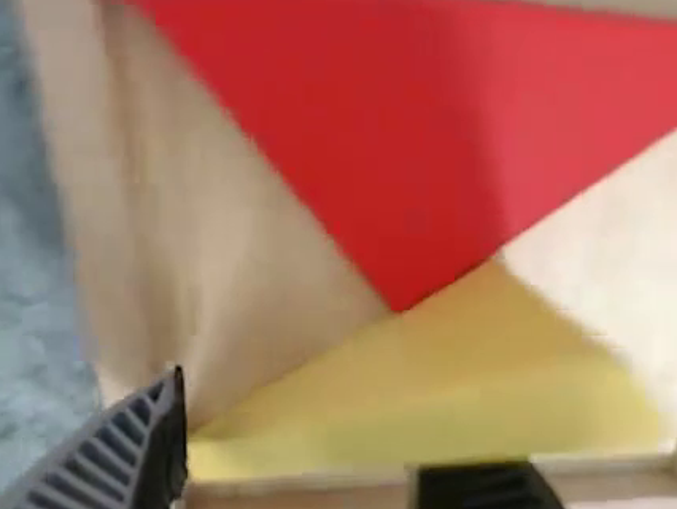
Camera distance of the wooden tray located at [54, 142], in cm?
10.6
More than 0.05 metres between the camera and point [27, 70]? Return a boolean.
True
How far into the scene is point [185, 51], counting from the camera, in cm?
10.3
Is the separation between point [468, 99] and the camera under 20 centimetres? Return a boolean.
True
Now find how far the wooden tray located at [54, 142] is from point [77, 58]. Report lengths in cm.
1.3
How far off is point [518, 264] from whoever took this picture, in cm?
12.7
